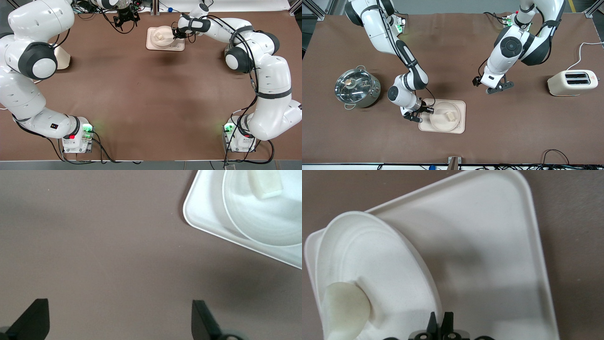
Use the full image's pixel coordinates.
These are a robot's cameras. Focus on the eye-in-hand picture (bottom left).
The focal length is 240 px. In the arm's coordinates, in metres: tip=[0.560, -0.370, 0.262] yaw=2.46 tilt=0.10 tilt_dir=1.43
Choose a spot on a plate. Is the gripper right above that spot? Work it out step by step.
Plate: pixel (293, 207)
Going straight down, the gripper lands at: (121, 231)
Offset right in the image ≈ 0.307 m
Offset up in the image ≈ 0.034 m
Image right, in the arm's axes = (cos(yaw), sin(yaw)) = (cos(2.46), sin(2.46)) = (-0.777, 0.630)
Image up, in the arm's axes = (-sin(yaw), cos(yaw)) = (-0.630, -0.777)
Move = offset right × image right + offset up × image up = 0.307 × (-0.777, 0.630) + 0.034 × (-0.630, -0.777) = (-0.260, 0.167) m
Target = tip + move = (0.560, -0.370) + (-0.260, 0.167) = (0.300, -0.203) m
Length of the move = √((-0.260)² + 0.167²) = 0.309 m
Lined up (within 0.02 m)? 0.309 ≥ 0.02, so no
